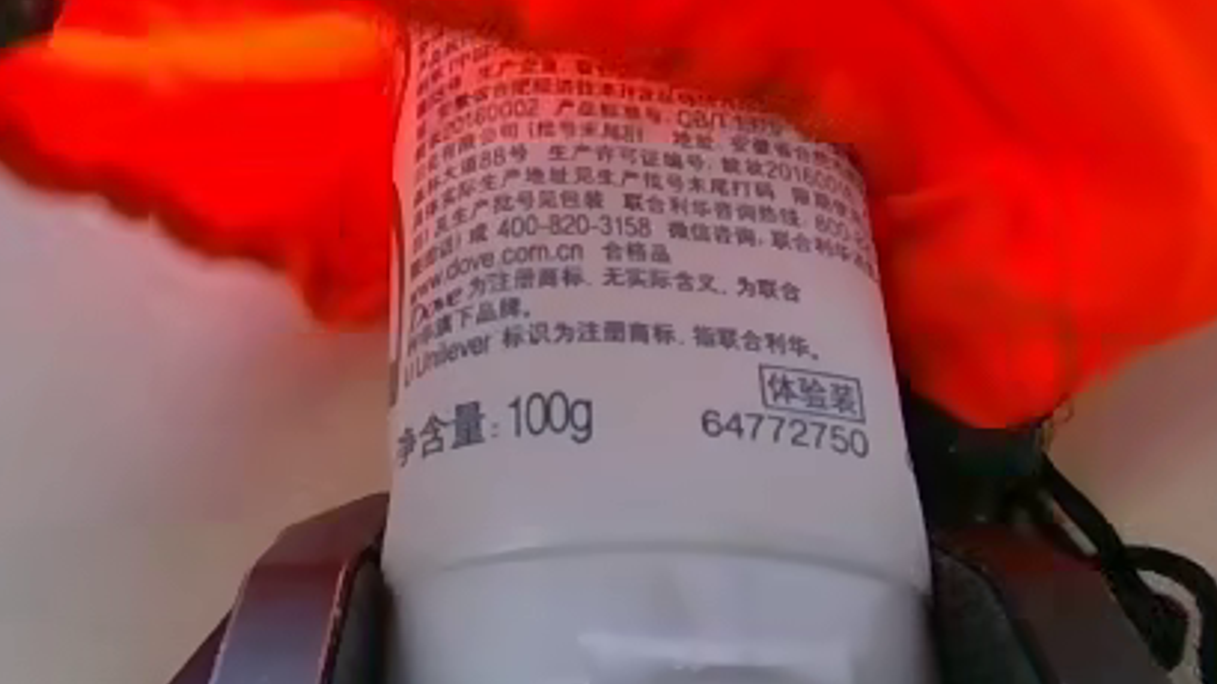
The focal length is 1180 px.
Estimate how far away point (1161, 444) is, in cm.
10.8
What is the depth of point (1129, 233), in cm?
9.1
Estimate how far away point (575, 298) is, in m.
0.079
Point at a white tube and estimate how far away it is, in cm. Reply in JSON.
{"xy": [659, 542], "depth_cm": 7.1}
